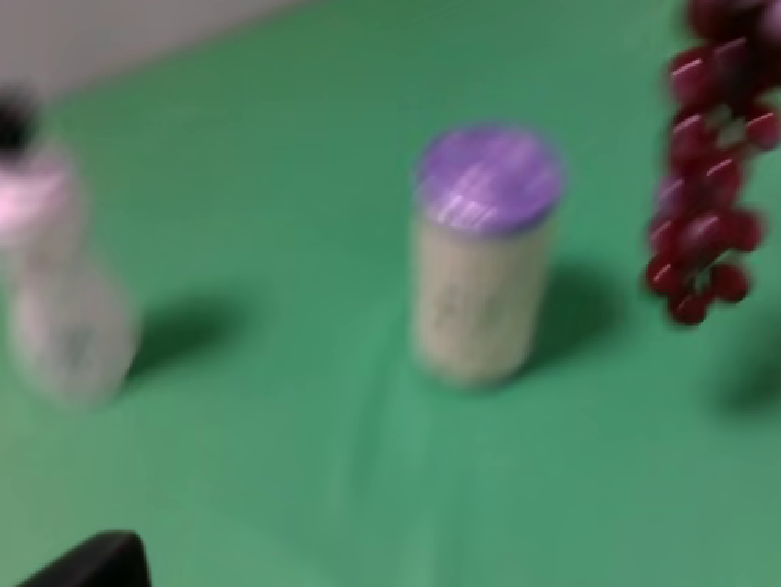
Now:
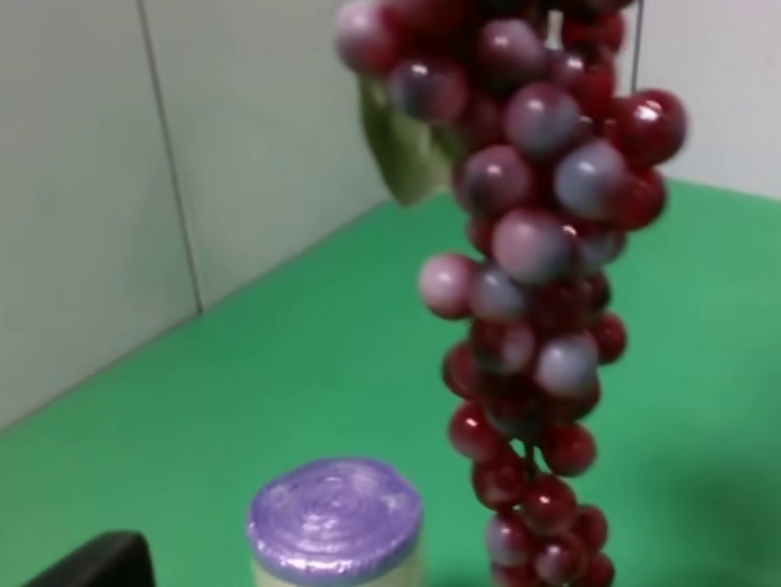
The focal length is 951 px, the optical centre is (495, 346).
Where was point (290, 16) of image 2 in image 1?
out of view
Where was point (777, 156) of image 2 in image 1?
out of view
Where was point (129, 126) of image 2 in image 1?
out of view
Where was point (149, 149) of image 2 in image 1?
out of view
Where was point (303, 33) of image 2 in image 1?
out of view
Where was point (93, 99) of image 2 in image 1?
out of view
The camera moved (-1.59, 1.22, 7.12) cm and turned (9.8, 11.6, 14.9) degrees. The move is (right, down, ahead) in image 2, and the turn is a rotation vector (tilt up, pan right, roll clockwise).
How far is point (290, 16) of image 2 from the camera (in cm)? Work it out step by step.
Same point in image 1: out of view, so can't triangulate
Depth ≈ 67.6 cm
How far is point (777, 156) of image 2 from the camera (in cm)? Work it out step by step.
Same point in image 1: out of view, so can't triangulate
Depth ≈ 83.3 cm
